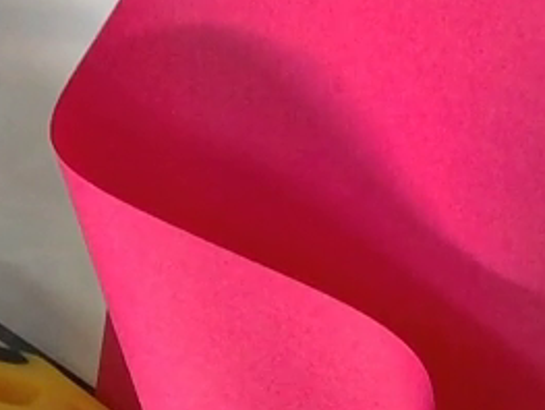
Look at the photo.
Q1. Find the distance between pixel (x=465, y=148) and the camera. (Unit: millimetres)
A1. 99 millimetres or so.

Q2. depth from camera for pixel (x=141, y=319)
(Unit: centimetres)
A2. I'd estimate 12.3 centimetres.

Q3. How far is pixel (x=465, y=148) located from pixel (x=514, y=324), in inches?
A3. Approximately 0.9 inches.

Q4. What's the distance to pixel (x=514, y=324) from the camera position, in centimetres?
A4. I'd say 9.6 centimetres.

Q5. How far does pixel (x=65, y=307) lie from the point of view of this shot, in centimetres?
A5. Estimated at 17.6 centimetres.

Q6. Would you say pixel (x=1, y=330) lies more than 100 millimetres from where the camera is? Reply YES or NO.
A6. YES.

